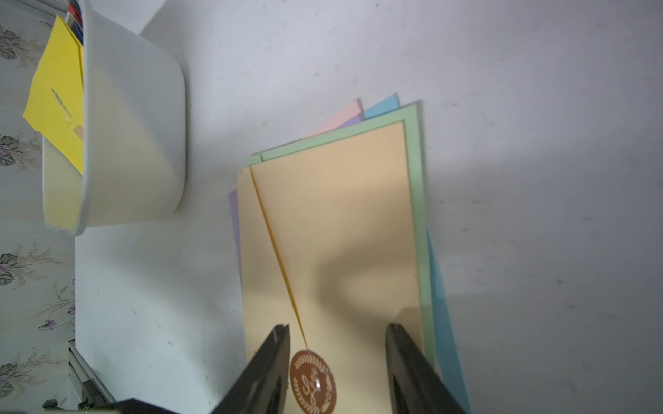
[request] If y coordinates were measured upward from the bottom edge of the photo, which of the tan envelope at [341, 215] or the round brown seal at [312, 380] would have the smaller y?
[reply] The round brown seal
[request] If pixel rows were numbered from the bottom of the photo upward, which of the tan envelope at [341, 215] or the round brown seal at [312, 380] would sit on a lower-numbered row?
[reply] The round brown seal
